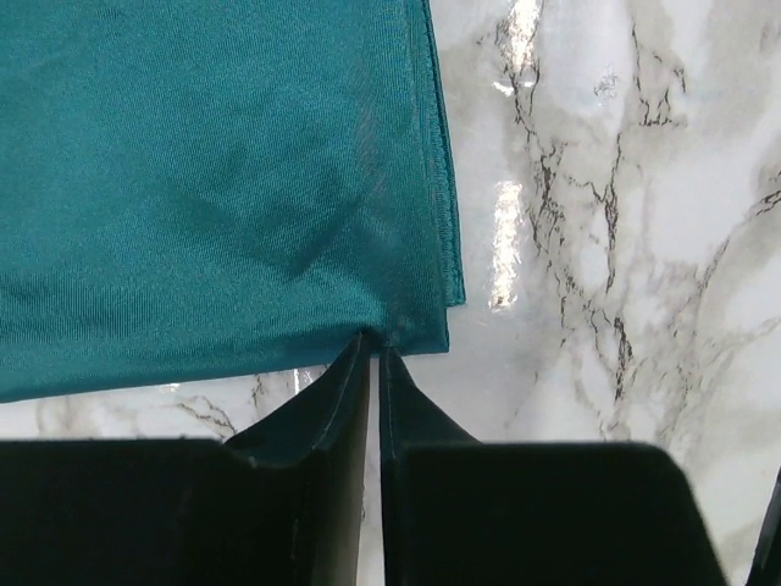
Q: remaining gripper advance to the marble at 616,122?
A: 4.7 cm
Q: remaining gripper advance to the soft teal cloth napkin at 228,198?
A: 2.8 cm
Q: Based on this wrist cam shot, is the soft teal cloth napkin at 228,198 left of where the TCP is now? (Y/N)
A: Y
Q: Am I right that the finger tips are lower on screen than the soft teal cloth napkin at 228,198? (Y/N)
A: Y
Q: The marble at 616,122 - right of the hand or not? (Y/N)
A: Y
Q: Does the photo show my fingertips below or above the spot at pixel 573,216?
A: below
